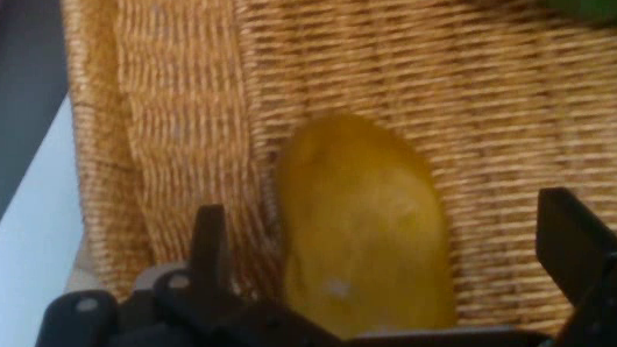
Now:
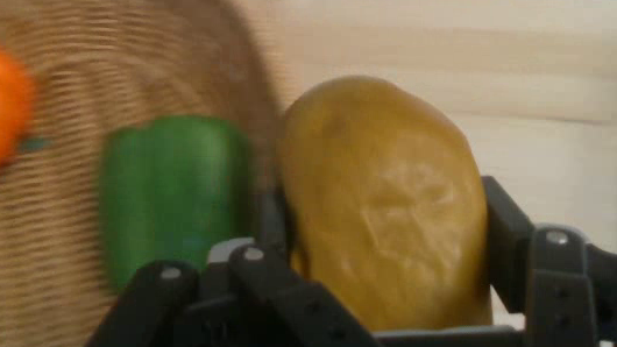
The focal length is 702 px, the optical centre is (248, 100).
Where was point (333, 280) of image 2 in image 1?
out of view
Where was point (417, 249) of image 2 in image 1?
out of view
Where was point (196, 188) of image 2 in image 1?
out of view
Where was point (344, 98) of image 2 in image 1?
out of view
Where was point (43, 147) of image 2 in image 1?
out of view
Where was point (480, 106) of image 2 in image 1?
out of view
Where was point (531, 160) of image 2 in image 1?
out of view
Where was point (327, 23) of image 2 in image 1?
out of view
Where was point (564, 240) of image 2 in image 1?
out of view
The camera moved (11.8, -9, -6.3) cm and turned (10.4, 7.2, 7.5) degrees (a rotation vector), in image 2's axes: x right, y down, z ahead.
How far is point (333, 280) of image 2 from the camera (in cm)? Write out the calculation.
In image 1: out of view, so can't triangulate
Depth by eye ≈ 15.0 cm
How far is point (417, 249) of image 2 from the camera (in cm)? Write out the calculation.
In image 1: out of view, so can't triangulate
Depth by eye ≈ 15.0 cm
